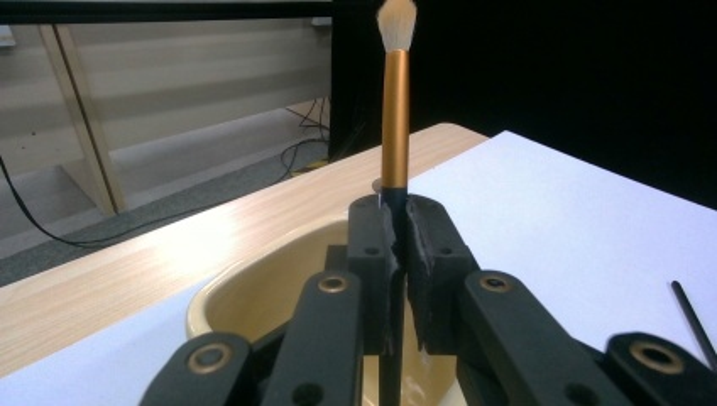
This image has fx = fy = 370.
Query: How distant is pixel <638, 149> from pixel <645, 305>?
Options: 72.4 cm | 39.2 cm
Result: 72.4 cm
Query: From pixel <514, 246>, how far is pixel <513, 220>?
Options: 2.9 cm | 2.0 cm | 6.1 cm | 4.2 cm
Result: 4.2 cm
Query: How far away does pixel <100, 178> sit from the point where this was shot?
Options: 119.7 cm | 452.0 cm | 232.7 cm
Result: 119.7 cm
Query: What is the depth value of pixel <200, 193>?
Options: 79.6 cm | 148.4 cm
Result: 148.4 cm
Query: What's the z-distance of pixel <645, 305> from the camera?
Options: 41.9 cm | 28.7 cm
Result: 28.7 cm
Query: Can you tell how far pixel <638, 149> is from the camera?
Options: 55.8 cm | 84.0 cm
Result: 84.0 cm
